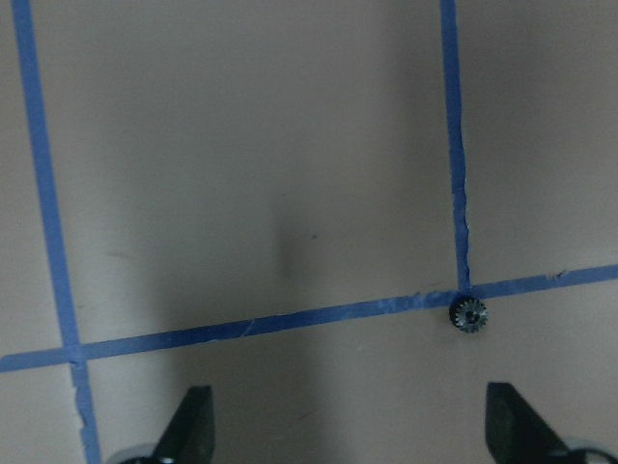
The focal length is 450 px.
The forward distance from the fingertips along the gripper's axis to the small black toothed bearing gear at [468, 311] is 11.6 centimetres.
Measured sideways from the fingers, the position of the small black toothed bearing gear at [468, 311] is 8.3 centimetres right.
